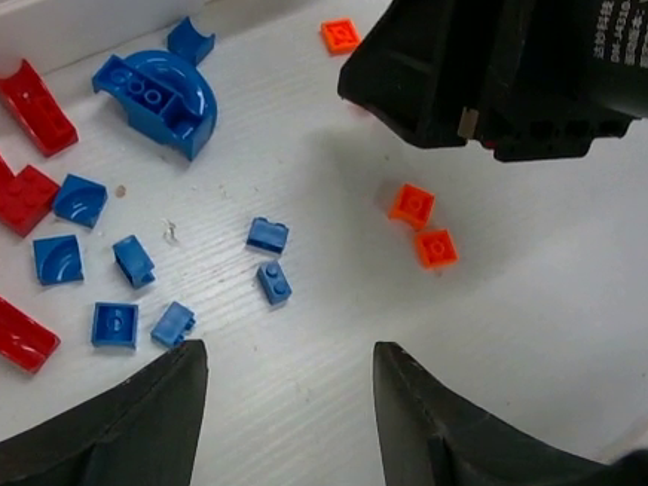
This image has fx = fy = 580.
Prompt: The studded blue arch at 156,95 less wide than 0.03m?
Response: no

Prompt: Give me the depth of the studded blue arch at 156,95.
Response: Roughly 23.9cm.

